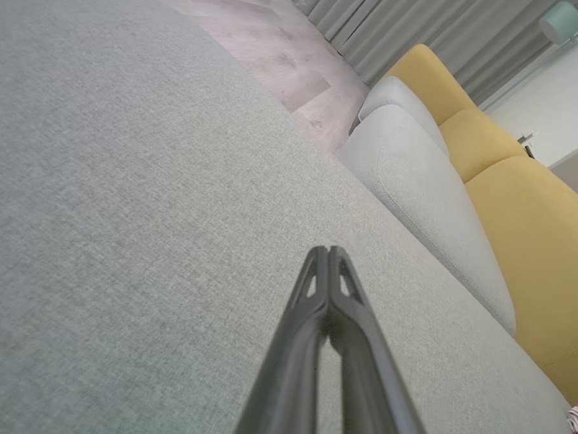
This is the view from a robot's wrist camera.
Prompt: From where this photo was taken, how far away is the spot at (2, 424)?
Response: 9.9 centimeters.

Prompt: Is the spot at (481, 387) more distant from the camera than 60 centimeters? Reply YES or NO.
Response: NO.

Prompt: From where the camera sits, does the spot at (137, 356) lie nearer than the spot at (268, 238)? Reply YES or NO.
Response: YES.

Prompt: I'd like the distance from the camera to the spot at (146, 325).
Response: 14.0 centimeters.

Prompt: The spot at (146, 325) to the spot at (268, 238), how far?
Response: 9.5 centimeters.

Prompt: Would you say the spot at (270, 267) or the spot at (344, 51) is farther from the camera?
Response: The spot at (344, 51).

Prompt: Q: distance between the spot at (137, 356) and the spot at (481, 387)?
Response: 30.8 centimeters.

